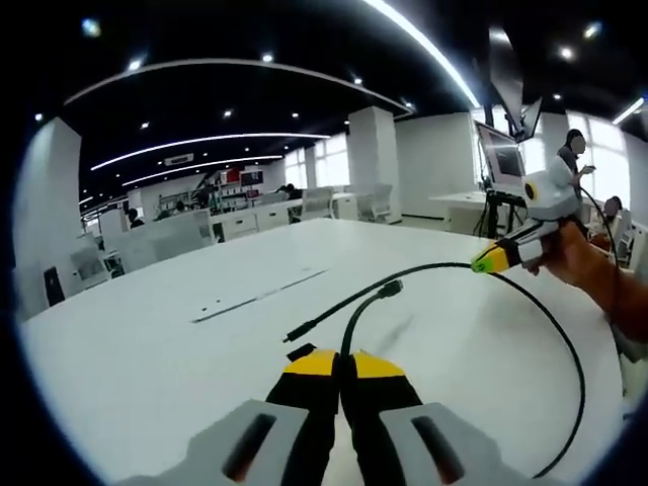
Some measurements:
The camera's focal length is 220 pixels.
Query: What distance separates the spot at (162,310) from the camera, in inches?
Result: 12.4 in
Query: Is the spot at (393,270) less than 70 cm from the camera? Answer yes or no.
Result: yes
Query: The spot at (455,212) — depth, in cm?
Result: 212.8 cm
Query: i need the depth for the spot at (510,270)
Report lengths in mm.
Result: 343 mm
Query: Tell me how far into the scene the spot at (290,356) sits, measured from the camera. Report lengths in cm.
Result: 21.9 cm
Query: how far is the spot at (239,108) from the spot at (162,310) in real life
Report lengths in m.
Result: 4.455 m
